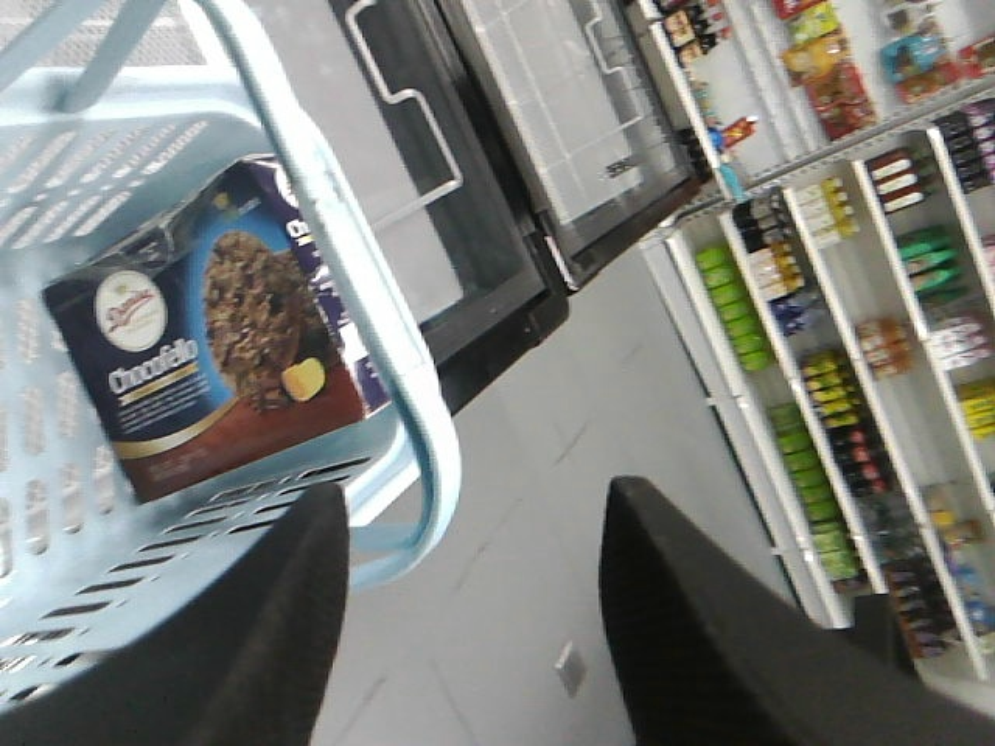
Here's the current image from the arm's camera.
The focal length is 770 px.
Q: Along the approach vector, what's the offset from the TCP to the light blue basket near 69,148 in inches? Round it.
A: 8 inches
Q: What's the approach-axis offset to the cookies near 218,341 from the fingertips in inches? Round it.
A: 9 inches
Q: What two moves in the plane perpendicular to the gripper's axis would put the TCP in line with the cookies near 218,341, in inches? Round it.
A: Left by 5 inches / down by 2 inches
